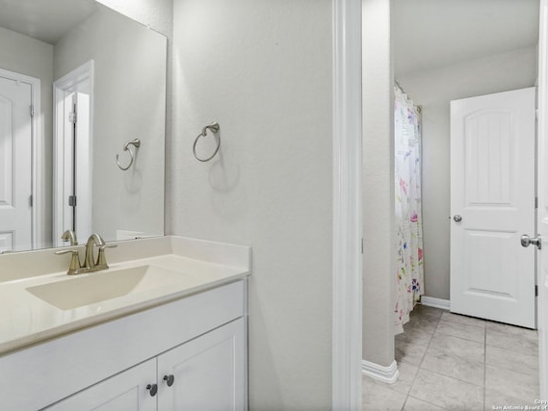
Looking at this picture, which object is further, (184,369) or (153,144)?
(153,144)

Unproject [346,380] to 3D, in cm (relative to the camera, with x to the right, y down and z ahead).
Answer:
(25, 62, 111)

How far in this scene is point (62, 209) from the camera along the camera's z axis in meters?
1.26

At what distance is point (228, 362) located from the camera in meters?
1.20

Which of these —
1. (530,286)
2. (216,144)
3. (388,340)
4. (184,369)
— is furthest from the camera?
(530,286)

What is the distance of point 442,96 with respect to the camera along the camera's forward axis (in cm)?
311

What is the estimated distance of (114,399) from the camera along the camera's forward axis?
0.85 meters

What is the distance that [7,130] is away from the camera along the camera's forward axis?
110 cm

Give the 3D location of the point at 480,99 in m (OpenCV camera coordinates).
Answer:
(1.81, -0.93, 2.78)

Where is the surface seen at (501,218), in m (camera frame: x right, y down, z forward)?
(1.94, 0.11, 2.71)

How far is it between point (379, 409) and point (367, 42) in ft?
6.66

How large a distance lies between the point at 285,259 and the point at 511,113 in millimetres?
2622

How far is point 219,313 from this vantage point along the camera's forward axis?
3.82ft

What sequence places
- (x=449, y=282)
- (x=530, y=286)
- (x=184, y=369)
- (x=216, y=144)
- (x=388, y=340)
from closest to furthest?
(x=184, y=369), (x=216, y=144), (x=388, y=340), (x=530, y=286), (x=449, y=282)

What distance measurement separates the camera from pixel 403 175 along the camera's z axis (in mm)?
2506

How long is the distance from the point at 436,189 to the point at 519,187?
67cm

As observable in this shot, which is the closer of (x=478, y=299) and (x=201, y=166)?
(x=201, y=166)

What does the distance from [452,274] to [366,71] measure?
213cm

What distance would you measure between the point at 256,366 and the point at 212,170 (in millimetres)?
867

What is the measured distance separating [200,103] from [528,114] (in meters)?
2.69

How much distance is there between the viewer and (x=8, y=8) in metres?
1.12

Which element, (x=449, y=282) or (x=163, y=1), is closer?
(x=163, y=1)

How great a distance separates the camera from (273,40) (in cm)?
124
